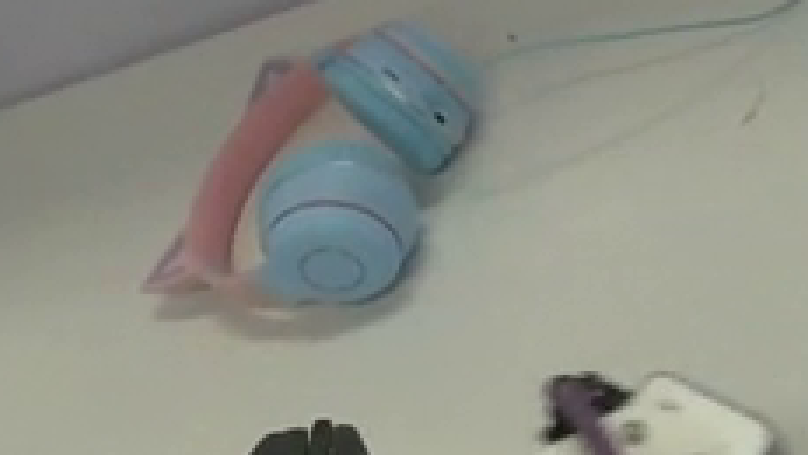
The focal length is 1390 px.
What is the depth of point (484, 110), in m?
0.76
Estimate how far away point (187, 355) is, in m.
0.79
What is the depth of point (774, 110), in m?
0.64
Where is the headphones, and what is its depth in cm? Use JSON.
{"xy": [341, 204], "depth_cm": 67.8}
